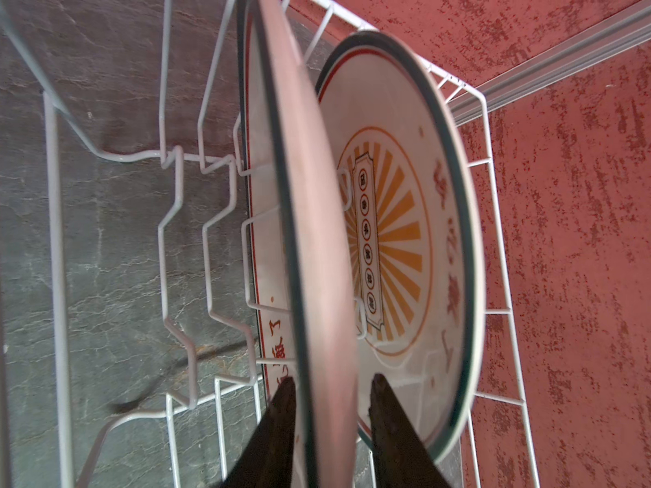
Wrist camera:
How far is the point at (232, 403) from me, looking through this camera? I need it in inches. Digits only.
8.0

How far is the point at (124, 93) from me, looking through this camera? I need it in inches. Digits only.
7.1

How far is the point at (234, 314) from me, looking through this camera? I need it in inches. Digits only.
8.3

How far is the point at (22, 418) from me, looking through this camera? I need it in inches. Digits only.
5.6

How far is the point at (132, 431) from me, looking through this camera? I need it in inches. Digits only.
6.6

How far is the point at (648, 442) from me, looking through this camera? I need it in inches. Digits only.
12.0

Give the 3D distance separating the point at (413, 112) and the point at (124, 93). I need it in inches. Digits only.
7.5

